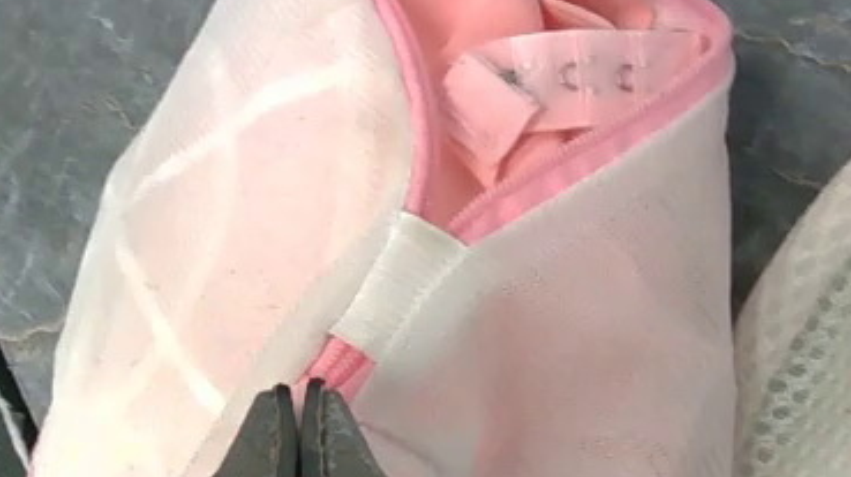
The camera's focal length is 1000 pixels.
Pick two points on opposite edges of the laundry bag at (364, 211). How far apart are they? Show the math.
Real size: about 13.2 cm
Edges: (100, 209), (728, 215)
Size in pixels = sqrt((728 - 100)^2 + (215 - 209)^2) = 628 px
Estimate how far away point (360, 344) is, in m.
0.159
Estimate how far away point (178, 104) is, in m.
0.216
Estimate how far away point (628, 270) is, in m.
0.166
